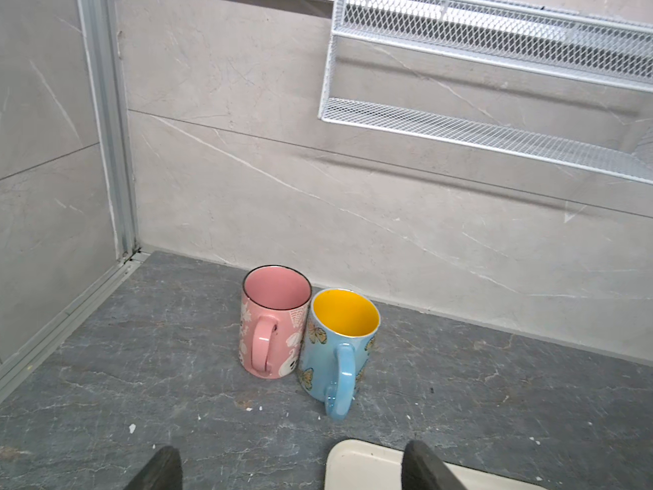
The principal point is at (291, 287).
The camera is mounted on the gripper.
Q1. so where's the handle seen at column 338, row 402 relative to the camera? x, y, z please, in centimetres, axes x right, y down, z forward.
A1. (4.7, 12.4, 35.3)

